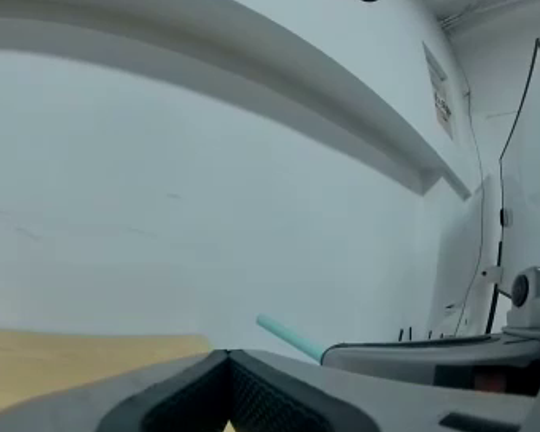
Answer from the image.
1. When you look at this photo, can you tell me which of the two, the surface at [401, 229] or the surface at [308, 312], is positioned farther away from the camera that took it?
the surface at [401, 229]
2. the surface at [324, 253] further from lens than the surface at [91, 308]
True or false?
true
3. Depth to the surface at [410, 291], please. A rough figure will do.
1.28 metres
